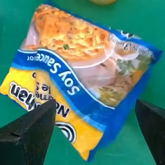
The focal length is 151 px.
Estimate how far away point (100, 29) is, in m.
0.125
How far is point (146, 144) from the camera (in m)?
0.142
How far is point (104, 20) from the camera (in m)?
0.158
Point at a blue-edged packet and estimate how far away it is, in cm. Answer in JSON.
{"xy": [76, 78], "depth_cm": 12.0}
